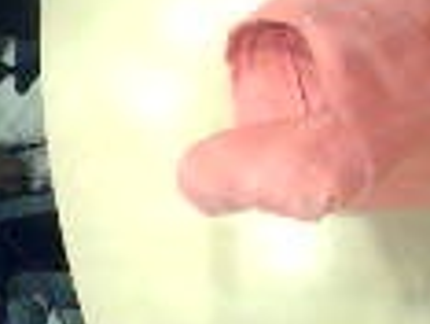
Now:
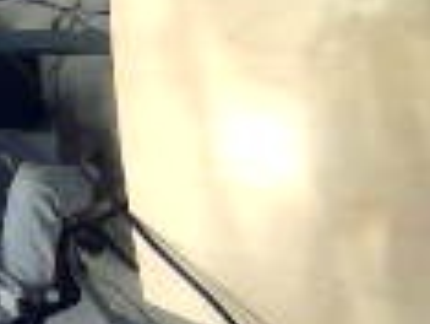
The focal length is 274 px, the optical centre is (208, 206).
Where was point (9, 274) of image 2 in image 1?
out of view
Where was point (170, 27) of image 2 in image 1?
out of view
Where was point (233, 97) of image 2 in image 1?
out of view
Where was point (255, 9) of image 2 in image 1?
out of view
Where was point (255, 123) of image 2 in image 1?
out of view
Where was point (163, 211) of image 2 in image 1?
out of view
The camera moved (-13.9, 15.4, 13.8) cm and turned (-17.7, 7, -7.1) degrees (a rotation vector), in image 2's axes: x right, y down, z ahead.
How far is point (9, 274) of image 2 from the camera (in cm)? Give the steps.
Match in image 1: out of view, so can't triangulate
Estimated depth: about 82.3 cm
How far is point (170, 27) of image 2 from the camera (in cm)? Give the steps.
Match in image 1: out of view, so can't triangulate
Estimated depth: about 16.5 cm
